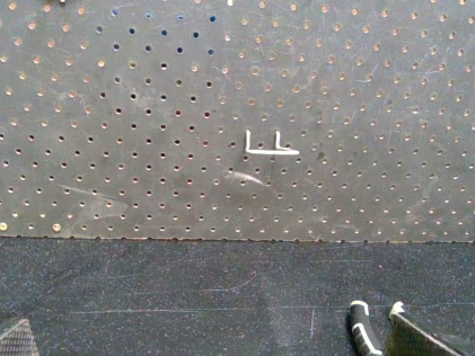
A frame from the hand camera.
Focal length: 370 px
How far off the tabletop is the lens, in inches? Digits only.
9.1
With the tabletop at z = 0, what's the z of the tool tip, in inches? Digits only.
6.0
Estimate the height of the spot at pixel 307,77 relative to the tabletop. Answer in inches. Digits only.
6.5
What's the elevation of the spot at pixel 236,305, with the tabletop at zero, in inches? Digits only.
0.0
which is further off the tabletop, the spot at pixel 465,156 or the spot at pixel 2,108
spot at pixel 2,108
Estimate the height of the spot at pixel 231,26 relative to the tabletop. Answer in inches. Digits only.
7.9
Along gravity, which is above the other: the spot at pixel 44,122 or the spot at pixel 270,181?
spot at pixel 44,122
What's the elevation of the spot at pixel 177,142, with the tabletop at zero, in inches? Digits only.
4.0
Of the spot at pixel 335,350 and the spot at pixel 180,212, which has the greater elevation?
spot at pixel 180,212
